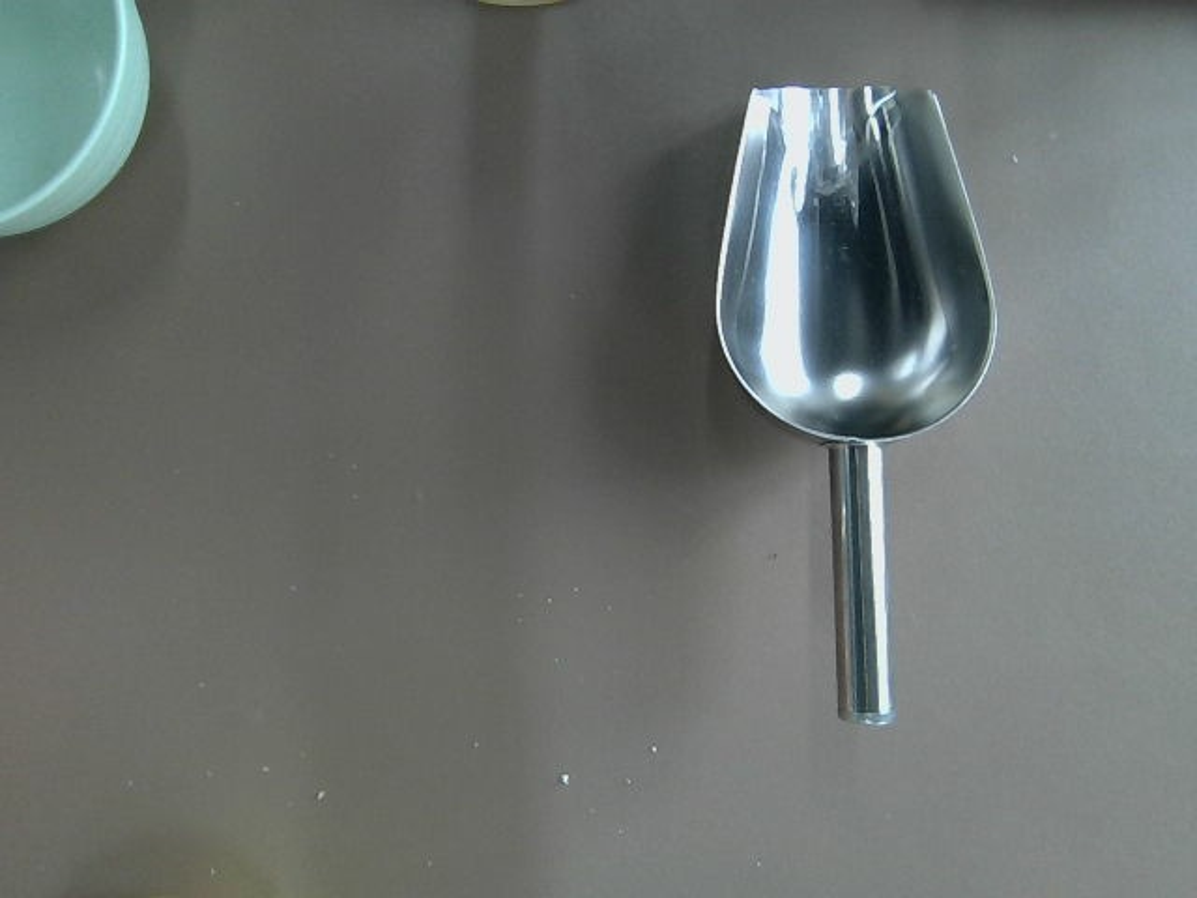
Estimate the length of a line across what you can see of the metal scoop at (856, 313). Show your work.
Actual size ≈ 23.2 cm
Edge pixels: (856, 86), (856, 721)
Size in the image = 721 - 86 = 635 px
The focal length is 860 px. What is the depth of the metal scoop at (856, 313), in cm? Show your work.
Distance from the camera = focal length × actual size / size in the image = 860 × 23.2 / 635 = 31.4 cm
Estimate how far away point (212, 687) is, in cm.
34.5
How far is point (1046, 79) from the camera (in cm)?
34.2
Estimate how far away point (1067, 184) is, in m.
0.34
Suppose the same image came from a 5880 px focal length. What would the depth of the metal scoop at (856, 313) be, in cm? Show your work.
Distance from the camera = focal length × actual size / size in the image = 5880 × 23.2 / 635 = 214.8 cm
